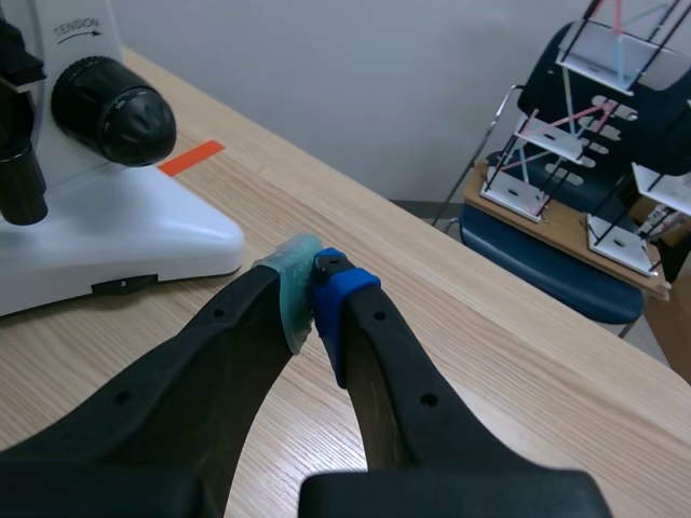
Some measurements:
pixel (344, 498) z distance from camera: 4 cm
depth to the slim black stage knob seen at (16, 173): 21 cm
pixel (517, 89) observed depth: 116 cm
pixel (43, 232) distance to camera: 26 cm
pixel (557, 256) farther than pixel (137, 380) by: 91 cm
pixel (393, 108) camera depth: 119 cm
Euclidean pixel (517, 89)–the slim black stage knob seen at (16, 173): 121 cm
